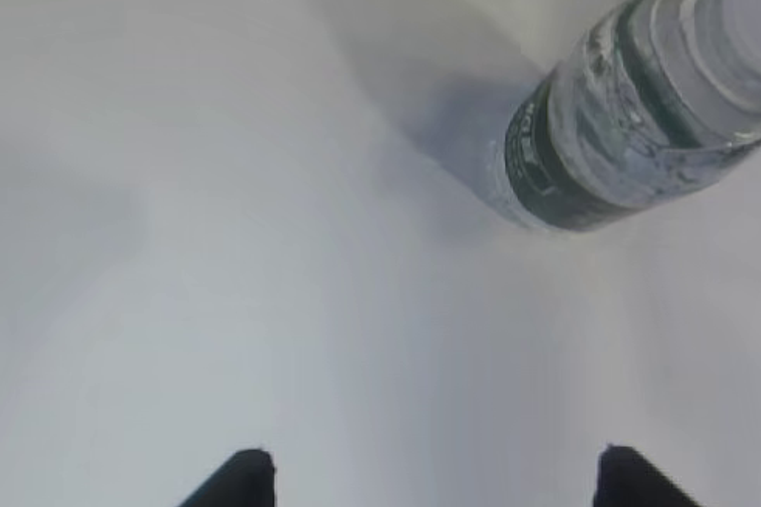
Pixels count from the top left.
What is the depth gap between the gripper fingertips and the bottle seen at 654,95, along the approach direction only? Give it in mm. Return JSON. -> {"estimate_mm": 98}
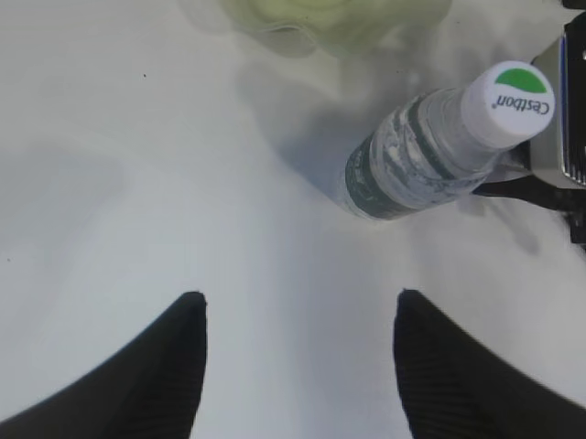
What is the depth gap between the gripper fingertips and the bottle seen at 430,151, along the approach direction only? Give it in mm. Return JSON. -> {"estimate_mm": 108}
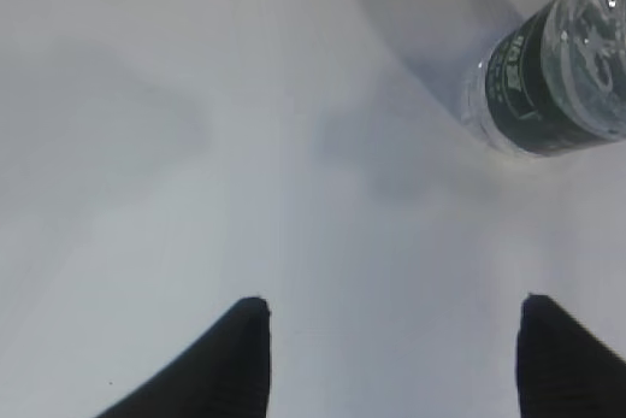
What is the depth gap between the gripper fingertips and the bottle seen at 624,46, along the approach direction only? Give it in mm. Return JSON. -> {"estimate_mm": 74}
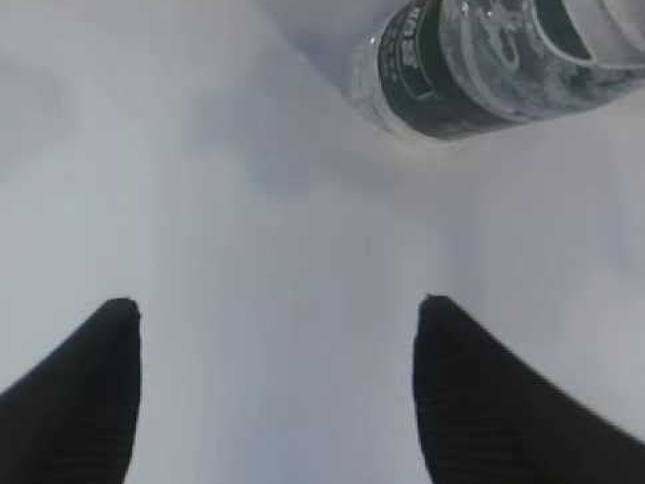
What is the depth gap between the gripper fingertips and the bottle seen at 519,14, along the approach direction only? Give it in mm. Return JSON. -> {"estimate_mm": 78}
